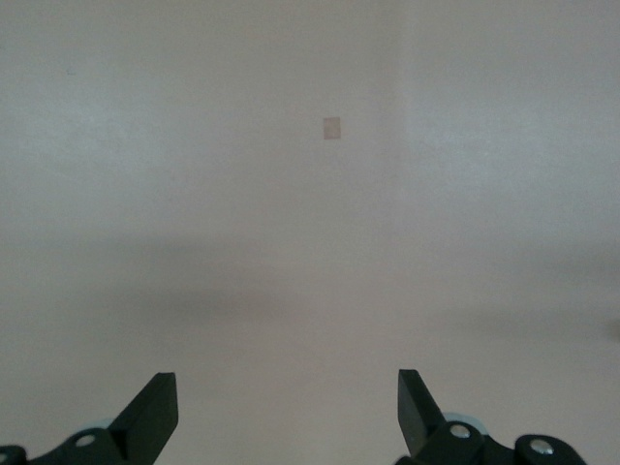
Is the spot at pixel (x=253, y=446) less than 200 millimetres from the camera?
nope
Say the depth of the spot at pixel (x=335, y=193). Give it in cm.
53.2 centimetres
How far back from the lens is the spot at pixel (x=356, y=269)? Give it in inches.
21.5 inches
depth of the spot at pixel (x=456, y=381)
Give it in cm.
56.4 centimetres
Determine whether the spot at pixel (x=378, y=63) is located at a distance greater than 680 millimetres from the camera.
nope
